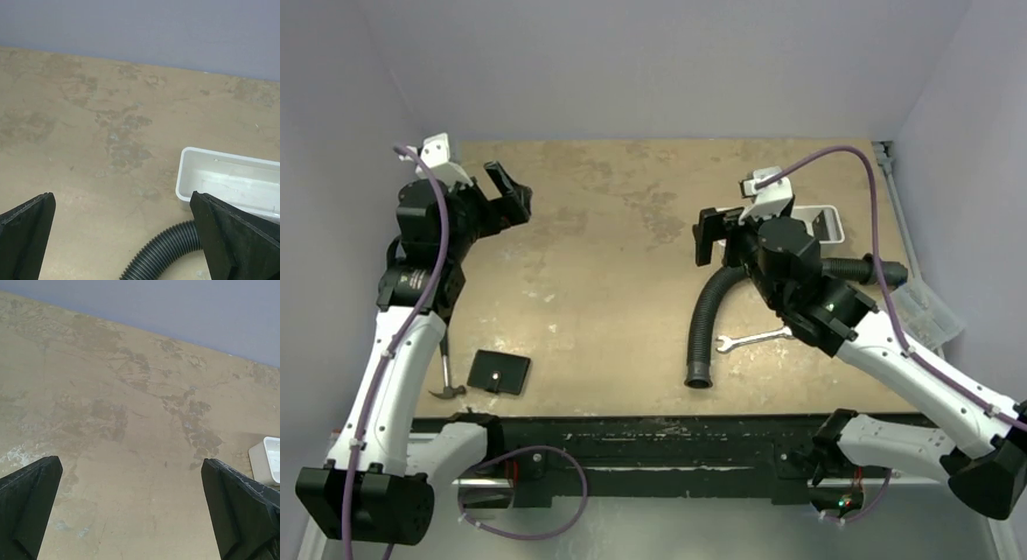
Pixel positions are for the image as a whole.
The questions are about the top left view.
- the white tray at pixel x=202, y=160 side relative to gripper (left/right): right
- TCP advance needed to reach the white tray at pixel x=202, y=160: 23 cm
